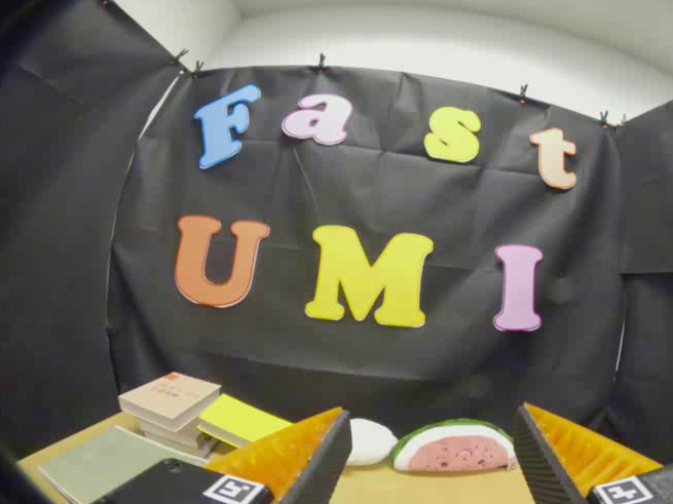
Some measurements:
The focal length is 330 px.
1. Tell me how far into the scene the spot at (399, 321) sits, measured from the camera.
34 inches.
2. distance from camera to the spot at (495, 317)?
32 inches.
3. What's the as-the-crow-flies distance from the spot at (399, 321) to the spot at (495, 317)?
11 inches.
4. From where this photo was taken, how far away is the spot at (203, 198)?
40 inches.
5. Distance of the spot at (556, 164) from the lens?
35 inches.
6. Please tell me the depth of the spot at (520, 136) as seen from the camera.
37 inches.
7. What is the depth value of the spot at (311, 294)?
36 inches.
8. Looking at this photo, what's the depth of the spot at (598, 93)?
36 inches.
